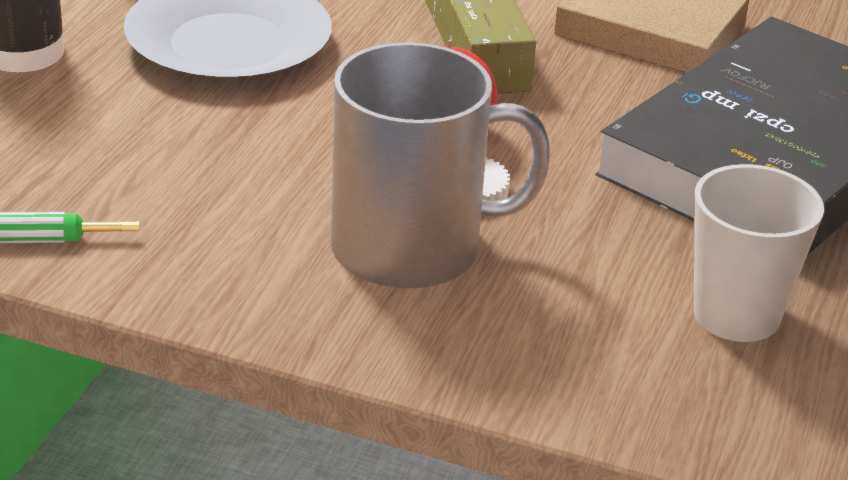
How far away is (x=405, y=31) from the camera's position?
48.26 inches

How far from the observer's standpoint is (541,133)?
0.97 m

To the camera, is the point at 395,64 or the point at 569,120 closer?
the point at 395,64

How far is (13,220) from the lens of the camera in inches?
38.96

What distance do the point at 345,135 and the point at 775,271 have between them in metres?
0.24

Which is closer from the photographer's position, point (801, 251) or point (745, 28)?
point (801, 251)

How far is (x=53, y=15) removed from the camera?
3.766ft

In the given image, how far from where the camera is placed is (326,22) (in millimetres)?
1196

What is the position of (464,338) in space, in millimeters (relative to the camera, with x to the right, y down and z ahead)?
(22, 54, 949)

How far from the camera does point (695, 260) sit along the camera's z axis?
0.95 meters

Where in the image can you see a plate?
[227,34]

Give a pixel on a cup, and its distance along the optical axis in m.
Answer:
(748,262), 0.918 m

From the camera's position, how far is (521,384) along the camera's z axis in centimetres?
92.0

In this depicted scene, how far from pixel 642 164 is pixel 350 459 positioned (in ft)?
3.82

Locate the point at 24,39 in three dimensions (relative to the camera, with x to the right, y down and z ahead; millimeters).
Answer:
(-262, -132, 1141)

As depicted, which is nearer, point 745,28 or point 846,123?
point 846,123

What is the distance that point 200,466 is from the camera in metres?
2.14

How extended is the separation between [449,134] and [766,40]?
0.34 metres

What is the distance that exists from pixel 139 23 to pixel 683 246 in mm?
410
